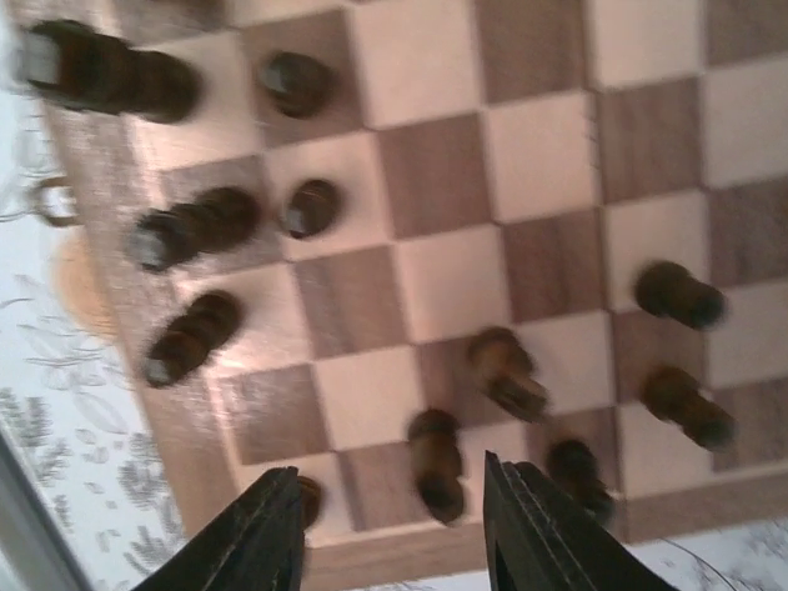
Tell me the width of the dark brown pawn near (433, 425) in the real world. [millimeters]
approximately 14 millimeters
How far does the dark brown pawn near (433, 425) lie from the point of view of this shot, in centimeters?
approximately 16.1 centimeters
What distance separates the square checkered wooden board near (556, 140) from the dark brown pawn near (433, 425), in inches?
approximately 3.5 inches
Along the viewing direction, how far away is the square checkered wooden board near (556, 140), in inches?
approximately 5.6 inches
